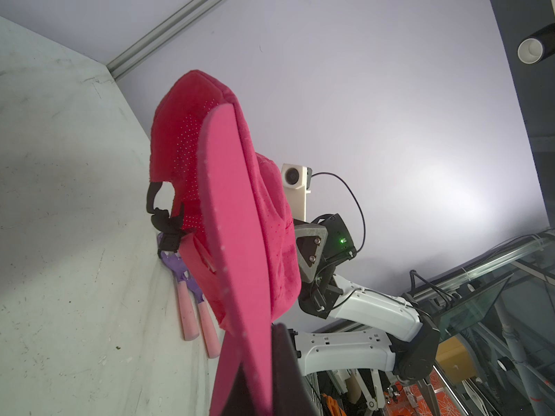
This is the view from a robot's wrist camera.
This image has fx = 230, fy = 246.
<question>is point 432,106 further away than 30cm from cam
A: No B: Yes</question>
<answer>B: Yes</answer>
<question>Range to point 153,178?
A: 24.6cm B: 13.9cm</question>
<answer>B: 13.9cm</answer>
<question>Quick one: depth of point 60,269?
A: 15.6cm B: 28.1cm C: 8.6cm D: 4.8cm</question>
<answer>B: 28.1cm</answer>
<question>Find the depth of point 422,146.
A: 32.4cm B: 149.3cm C: 69.5cm</question>
<answer>C: 69.5cm</answer>
<question>What's the depth of point 422,67 in this frame?
A: 105.3cm B: 39.7cm C: 64.6cm D: 171.5cm</question>
<answer>C: 64.6cm</answer>
<question>how far away is point 325,185 from the camera in this shot
A: 42.2cm B: 72.7cm C: 125.0cm D: 215.1cm</question>
<answer>B: 72.7cm</answer>
<question>Could you tell me how far apart point 422,146 and point 432,106 really are?
A: 3.9cm B: 6.3cm C: 10.3cm</question>
<answer>C: 10.3cm</answer>
